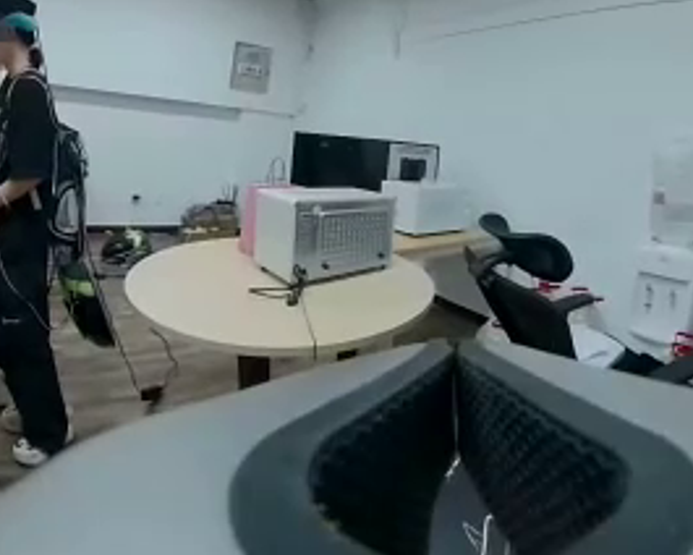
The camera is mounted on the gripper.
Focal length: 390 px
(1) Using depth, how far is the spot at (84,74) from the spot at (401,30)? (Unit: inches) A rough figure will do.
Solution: 124 in
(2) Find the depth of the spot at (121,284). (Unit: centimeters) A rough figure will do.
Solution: 300 cm
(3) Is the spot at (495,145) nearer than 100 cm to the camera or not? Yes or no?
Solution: no
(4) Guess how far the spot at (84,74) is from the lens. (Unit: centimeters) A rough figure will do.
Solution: 335 cm
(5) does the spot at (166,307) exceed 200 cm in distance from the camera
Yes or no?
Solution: no
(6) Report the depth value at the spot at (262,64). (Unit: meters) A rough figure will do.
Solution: 4.20 m
